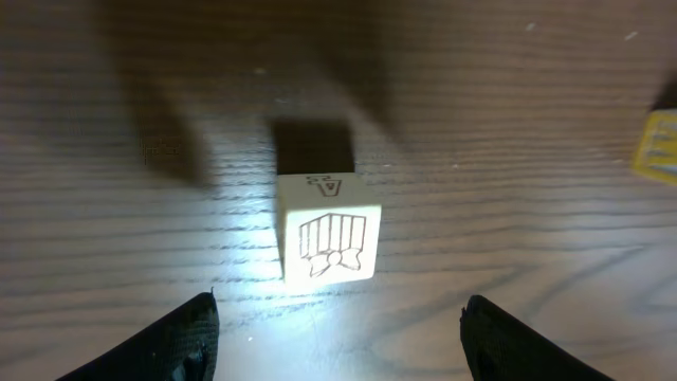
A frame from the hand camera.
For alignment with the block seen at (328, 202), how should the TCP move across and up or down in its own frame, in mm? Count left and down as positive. (3, -23)
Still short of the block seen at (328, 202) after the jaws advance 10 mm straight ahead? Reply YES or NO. YES
